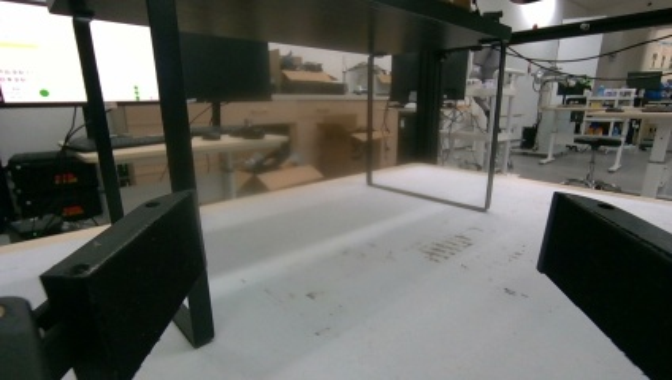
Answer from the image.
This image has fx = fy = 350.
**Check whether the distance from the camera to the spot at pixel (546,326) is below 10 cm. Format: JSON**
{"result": false}

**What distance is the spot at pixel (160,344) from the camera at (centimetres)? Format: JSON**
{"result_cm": 19.9}

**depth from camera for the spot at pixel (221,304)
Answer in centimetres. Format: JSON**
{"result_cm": 23.8}

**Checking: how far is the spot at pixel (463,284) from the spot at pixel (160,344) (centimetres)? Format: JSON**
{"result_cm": 21.3}

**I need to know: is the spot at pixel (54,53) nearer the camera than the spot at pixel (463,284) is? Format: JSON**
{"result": false}

